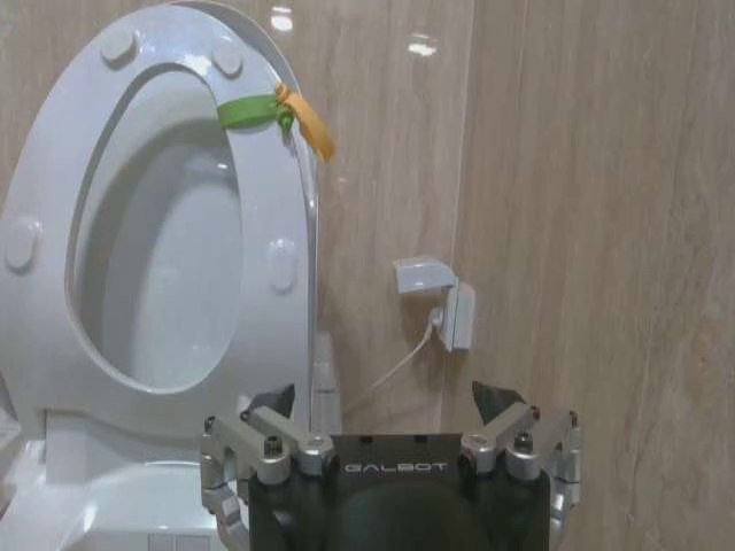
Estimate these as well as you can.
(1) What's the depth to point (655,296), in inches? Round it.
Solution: about 13 inches
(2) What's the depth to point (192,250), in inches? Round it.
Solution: about 21 inches
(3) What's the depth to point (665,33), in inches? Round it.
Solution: about 13 inches
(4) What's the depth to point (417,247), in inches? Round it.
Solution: about 34 inches
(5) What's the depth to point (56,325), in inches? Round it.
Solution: about 17 inches
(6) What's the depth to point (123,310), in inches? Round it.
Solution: about 20 inches
